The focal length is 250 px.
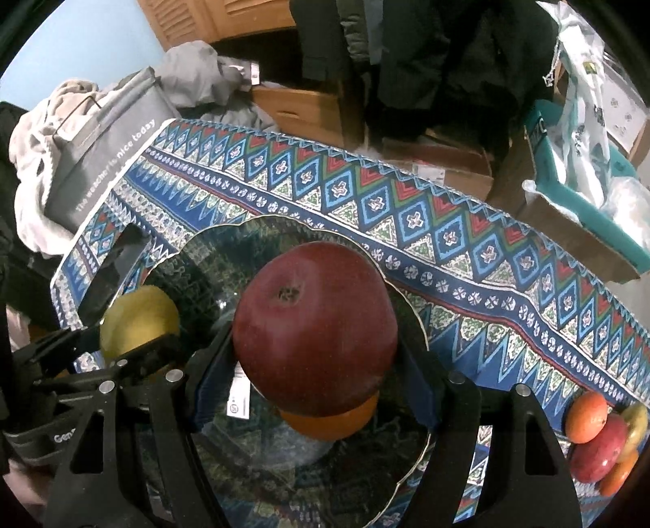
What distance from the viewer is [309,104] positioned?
612 mm

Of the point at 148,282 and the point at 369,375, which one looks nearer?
the point at 369,375

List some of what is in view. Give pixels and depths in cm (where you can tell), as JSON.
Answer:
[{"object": "red apple", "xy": [315, 329], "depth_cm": 8.0}, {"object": "grey bag", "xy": [106, 154]}, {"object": "pear", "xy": [138, 325], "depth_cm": 13.3}]

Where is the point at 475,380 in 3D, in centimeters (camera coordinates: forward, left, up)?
(12.0, -10.1, -7.4)

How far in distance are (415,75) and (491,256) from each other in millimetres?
311

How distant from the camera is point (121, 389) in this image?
64 millimetres

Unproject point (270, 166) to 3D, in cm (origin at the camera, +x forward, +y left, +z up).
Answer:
(25.5, 4.7, 10.4)

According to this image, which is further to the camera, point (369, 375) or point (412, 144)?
point (412, 144)

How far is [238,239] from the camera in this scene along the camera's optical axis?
0.204 metres

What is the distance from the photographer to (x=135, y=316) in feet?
0.443

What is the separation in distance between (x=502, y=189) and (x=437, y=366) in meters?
0.502

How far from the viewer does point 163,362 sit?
0.409 feet

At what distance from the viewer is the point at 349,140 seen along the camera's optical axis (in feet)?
2.256

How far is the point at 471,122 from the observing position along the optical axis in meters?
0.432

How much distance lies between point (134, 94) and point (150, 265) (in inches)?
13.44

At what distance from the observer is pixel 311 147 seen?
0.799 ft

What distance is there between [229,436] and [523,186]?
47.2cm

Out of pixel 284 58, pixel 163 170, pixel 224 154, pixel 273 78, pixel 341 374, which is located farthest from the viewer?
pixel 273 78
